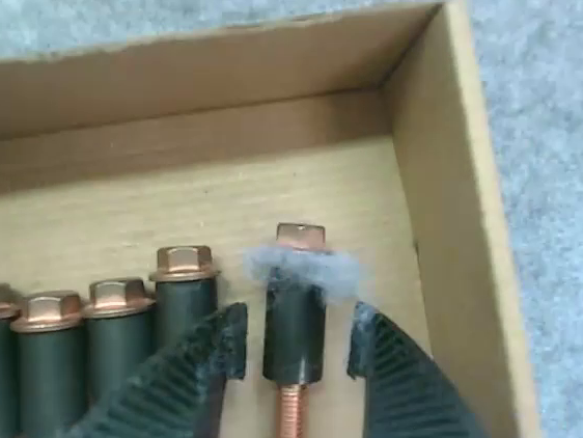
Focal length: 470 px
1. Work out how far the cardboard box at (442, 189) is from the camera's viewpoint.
126 mm.
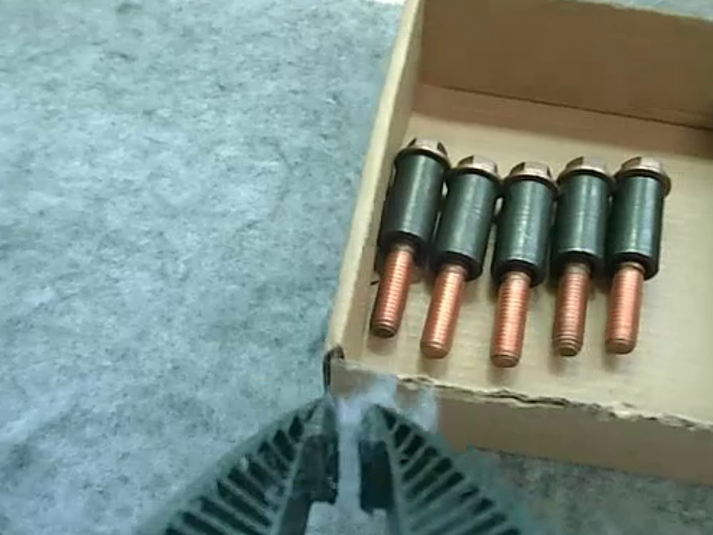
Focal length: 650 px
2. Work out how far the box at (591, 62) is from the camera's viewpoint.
248 mm.
